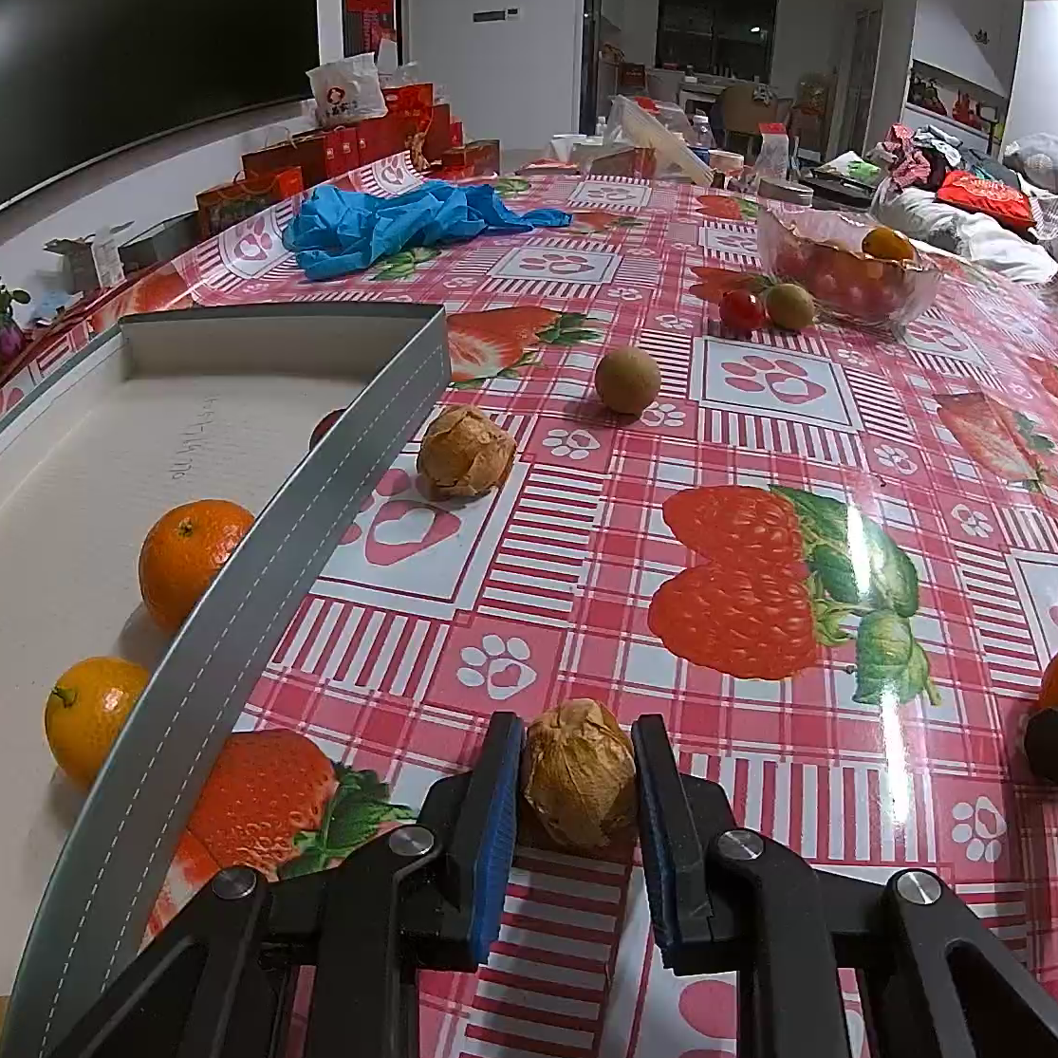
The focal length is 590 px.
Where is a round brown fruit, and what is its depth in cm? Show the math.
Position in the image: (628, 380)
Endpoints: (604, 356), (650, 403)
Apparent size = √((650 − 604)² + (403 − 356)²) = 66 px
Physical size ≈ 2.4 cm
Distance = focal length × physical size / apparent size = 590 × 2.4 / 66 = 21.5 cm
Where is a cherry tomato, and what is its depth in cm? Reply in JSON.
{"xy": [744, 312], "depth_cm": 26.7}
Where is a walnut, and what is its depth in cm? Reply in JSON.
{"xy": [575, 766], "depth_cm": 10.6}
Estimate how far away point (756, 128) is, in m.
3.377
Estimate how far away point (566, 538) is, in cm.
17.3
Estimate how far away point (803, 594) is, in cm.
16.2
